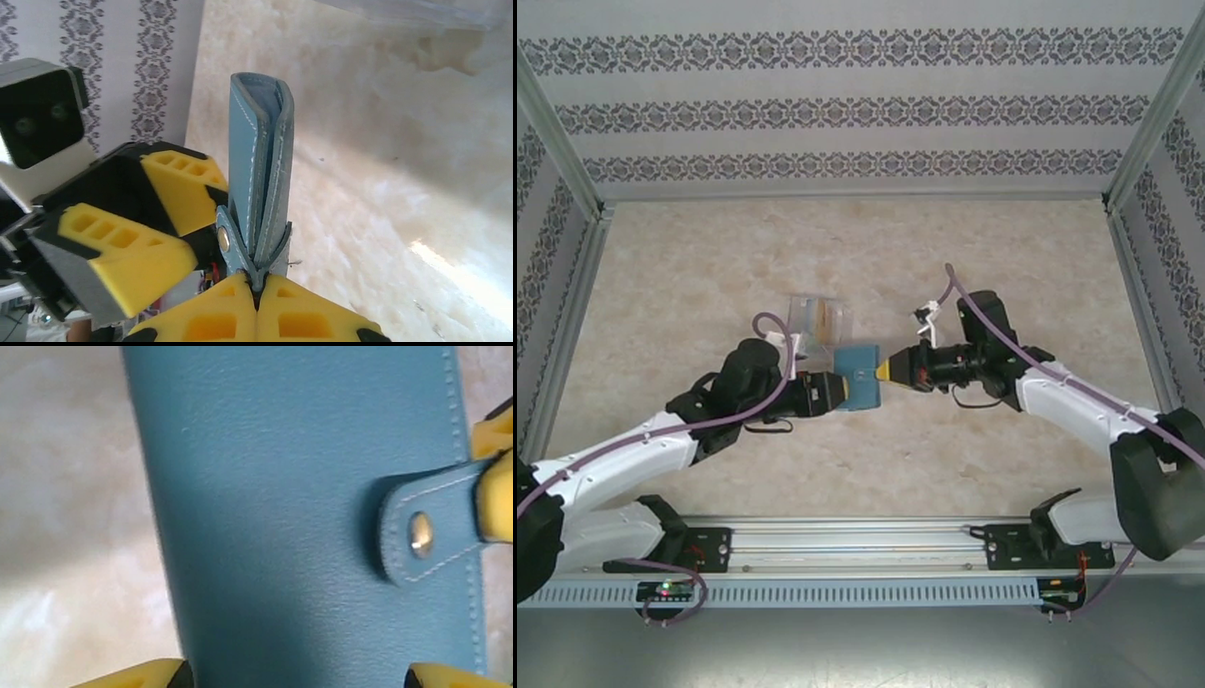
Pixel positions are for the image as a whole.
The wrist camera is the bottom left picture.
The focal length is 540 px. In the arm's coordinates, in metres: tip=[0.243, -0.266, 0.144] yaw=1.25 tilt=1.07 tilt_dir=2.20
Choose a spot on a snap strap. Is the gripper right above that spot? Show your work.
Snap strap: at (425, 525)
Where the gripper would land: (271, 685)
Offset right in the image ≈ 0.026 m
Offset up in the image ≈ 0.033 m
Image right, in the arm's axes = (cos(yaw), sin(yaw)) = (cos(1.25), sin(1.25)) = (0.315, 0.949)
Image up, in the arm's axes = (-sin(yaw), cos(yaw)) = (-0.949, 0.315)
Move = offset right × image right + offset up × image up = 0.026 × (0.315, 0.949) + 0.033 × (-0.949, 0.315) = (-0.023, 0.035) m
New position = tip + move = (0.243, -0.266) + (-0.023, 0.035) = (0.220, -0.231) m
Length of the move = √((-0.023)² + 0.035²) = 0.042 m
Lined up (within 0.02 m)? 0.042 ≥ 0.02, so no
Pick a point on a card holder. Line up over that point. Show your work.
Card holder: at (289, 474)
Where the gripper would land: (271, 685)
Offset right in the image ≈ -0.006 m (as if seen from straight overhead; perspective puts the point's pixel right of the landing spot)
Offset up in the image ≈ 0.037 m
Image right, in the arm's axes = (cos(yaw), sin(yaw)) = (cos(1.25), sin(1.25)) = (0.315, 0.949)
Image up, in the arm's axes = (-sin(yaw), cos(yaw)) = (-0.949, 0.315)
Move = offset right × image right + offset up × image up = -0.006 × (0.315, 0.949) + 0.037 × (-0.949, 0.315) = (-0.037, 0.006) m
New position = tip + move = (0.243, -0.266) + (-0.037, 0.006) = (0.206, -0.260) m
Length of the move = √((-0.037)² + 0.006²) = 0.037 m
Lined up to begin with (within 0.02 m)? 0.037 ≥ 0.02, so no
